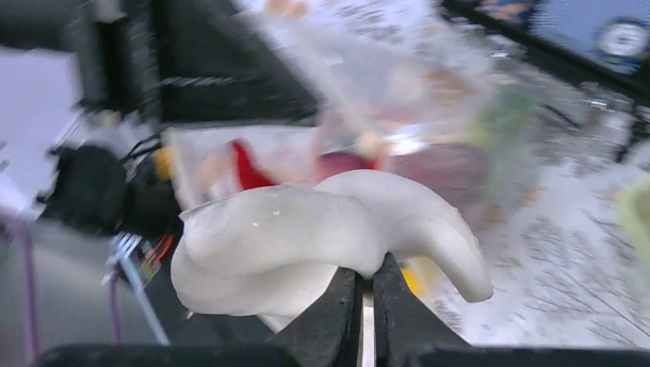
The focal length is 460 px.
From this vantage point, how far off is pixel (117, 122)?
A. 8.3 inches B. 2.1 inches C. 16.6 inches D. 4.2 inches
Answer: A.
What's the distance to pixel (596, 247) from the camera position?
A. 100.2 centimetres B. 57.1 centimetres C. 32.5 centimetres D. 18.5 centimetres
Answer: C.
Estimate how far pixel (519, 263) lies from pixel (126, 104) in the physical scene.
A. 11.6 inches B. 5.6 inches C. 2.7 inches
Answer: A.
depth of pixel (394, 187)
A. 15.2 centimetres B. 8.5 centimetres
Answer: A.
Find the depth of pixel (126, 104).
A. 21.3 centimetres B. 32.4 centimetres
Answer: A.
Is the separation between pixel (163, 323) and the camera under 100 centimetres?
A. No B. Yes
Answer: B.
